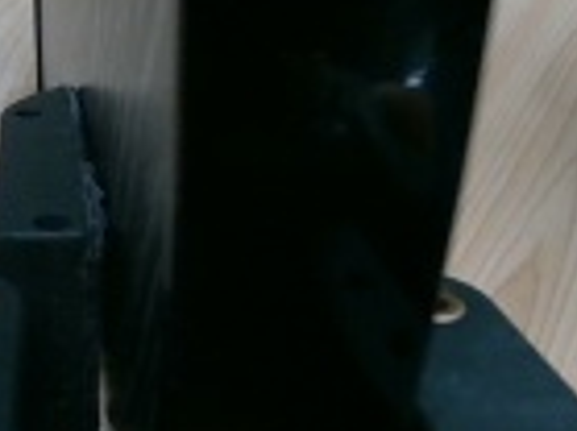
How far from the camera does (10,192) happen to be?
8.8 cm

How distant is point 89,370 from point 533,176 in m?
0.229

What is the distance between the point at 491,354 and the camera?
0.082 meters

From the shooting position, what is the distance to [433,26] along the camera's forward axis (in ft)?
0.177

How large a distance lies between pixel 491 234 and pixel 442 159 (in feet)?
0.721

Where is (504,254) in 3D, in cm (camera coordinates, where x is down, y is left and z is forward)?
(1.1, -5.7, 26.9)

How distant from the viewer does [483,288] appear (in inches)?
10.21

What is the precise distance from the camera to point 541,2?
35.4 cm

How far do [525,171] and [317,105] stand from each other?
24.9 centimetres

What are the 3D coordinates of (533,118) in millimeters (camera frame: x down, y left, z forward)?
(-31, -74, 311)

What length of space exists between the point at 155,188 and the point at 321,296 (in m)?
0.013

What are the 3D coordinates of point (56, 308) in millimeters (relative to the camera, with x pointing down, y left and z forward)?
(9, 22, 82)

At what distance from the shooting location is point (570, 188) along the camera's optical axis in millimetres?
297

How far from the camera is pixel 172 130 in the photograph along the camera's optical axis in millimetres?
54

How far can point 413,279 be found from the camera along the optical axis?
0.061 meters

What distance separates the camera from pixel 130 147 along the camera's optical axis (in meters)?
0.071
